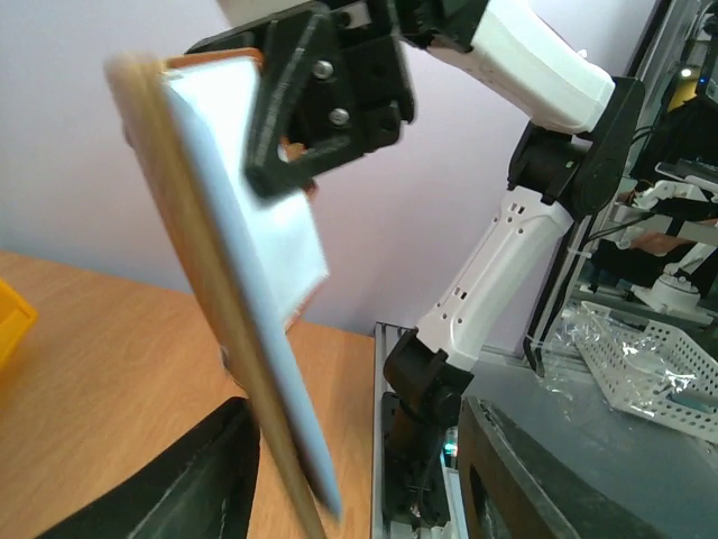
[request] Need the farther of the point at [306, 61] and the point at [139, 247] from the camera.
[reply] The point at [139, 247]
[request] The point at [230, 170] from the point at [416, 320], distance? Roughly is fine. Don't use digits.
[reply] Seventy-one centimetres
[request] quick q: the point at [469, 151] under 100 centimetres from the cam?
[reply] Yes
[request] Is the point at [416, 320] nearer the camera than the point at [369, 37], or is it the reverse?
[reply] The point at [369, 37]
